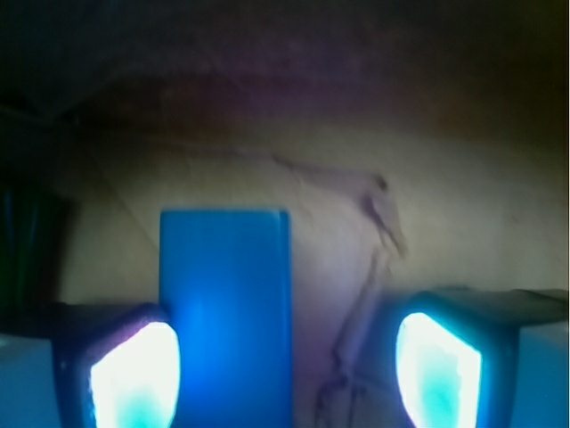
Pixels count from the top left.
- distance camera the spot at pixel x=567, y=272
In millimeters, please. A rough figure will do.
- 82 mm.
